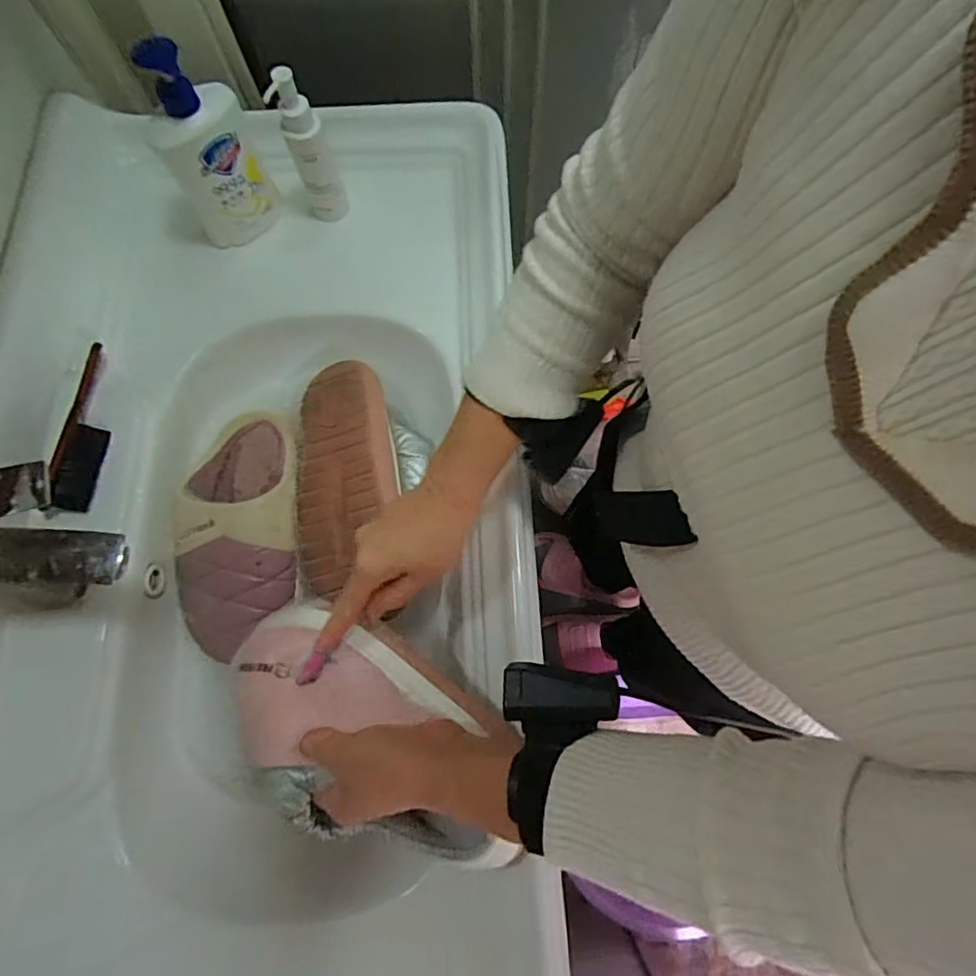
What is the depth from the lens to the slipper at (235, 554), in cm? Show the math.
Edges: (230, 424), (229, 663)
True span across the line of sight ≈ 23.7 cm
Span in the image = √((230 - 229)² + (663 - 424)²) = 239 px
Focal length ≈ 590 px
Depth = focal length · true span / span in the image = 590 · 23.7 / 239 = 58.5 cm
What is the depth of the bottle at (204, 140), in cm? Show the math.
Edges: (151, 36), (253, 241)
True span across the line of sight ≈ 22.0 cm
Span in the image = √((253 - 151)² + (241 - 36)²) = 229 px
Depth = focal length · true span / span in the image = 590 · 22.0 / 229 = 56.7 cm
